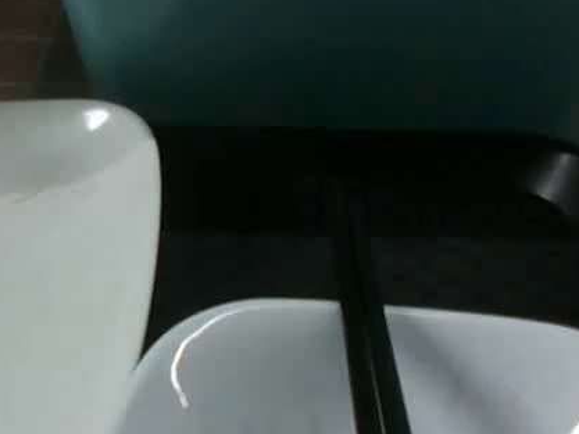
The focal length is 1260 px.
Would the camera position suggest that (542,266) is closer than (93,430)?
No

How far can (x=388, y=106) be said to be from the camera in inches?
16.79

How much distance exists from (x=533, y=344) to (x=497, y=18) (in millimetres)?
121

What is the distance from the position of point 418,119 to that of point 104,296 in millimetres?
126

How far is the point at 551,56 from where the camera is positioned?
1.345 feet

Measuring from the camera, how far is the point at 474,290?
0.379m

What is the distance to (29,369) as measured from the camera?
341 mm

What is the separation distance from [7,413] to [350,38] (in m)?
0.161

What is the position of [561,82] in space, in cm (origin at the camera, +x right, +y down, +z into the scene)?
(8.3, -4.1, 41.8)

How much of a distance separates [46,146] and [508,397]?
0.175 meters

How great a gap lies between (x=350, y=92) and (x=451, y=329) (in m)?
0.122

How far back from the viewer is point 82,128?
40.7 cm

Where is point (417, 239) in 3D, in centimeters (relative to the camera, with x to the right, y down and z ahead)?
(3.9, 0.7, 40.1)

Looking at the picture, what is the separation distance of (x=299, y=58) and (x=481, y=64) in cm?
5.6

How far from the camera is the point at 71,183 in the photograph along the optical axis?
1.336 ft

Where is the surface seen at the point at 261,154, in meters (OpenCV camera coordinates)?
(-0.009, -0.021, 0.426)

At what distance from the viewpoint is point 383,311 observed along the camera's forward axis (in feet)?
1.072

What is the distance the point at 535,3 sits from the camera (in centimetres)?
39.4

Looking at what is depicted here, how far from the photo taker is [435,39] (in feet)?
1.324

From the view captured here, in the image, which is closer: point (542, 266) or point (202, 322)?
point (202, 322)
